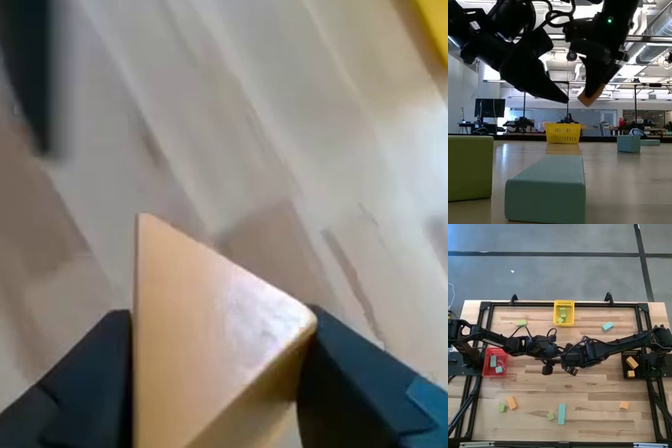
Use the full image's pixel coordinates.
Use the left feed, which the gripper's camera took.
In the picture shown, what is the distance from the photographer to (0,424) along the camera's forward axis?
0.063 m

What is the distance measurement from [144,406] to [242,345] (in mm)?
18

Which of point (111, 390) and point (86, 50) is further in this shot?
point (86, 50)

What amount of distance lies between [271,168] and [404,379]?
0.173m

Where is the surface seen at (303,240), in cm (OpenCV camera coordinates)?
(3.2, 0.7, 24.8)

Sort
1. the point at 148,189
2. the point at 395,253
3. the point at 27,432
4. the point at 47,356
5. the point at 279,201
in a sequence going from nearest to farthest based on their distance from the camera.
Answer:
the point at 27,432
the point at 47,356
the point at 148,189
the point at 279,201
the point at 395,253

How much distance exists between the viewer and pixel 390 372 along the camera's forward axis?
0.081 m

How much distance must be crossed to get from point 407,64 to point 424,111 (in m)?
0.023

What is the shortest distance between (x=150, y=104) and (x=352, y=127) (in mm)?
94

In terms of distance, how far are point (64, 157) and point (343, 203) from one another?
12.1 cm

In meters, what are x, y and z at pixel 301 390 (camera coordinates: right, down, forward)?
(0.012, 0.026, 0.093)

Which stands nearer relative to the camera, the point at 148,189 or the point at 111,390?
the point at 111,390

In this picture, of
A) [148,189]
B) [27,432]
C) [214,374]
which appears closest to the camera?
[27,432]

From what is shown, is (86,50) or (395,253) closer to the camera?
(86,50)

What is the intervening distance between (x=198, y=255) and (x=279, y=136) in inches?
6.09

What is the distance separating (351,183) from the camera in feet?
0.859

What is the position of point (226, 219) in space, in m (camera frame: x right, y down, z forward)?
(0.000, -0.002, 0.235)

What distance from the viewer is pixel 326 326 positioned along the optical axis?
3.83 inches

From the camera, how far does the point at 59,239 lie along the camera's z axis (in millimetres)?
207

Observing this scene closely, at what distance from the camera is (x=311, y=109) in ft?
0.847

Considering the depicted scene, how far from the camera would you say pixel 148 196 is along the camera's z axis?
0.223 metres

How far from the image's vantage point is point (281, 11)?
10.14 inches

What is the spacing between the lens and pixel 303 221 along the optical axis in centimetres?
25.0
